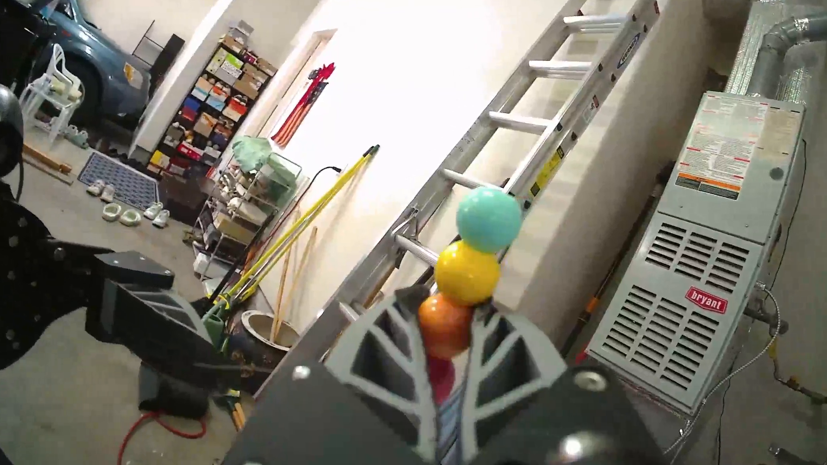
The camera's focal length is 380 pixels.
1. What's the depth of the yellow ball @ [466, 272] in this frame? Tell me briefly.
Looks like 10cm.
